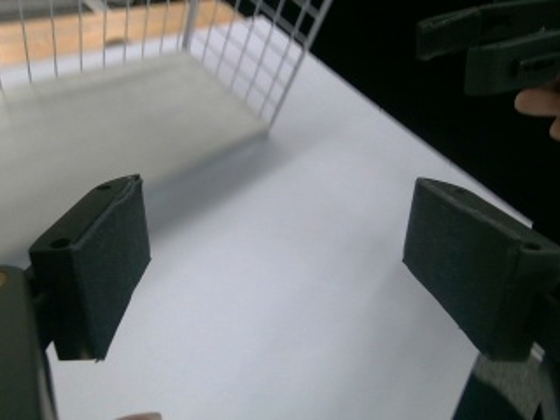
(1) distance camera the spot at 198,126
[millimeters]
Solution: 381 millimeters
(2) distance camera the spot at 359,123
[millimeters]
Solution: 529 millimeters
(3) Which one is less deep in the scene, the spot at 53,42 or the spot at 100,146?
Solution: The spot at 100,146
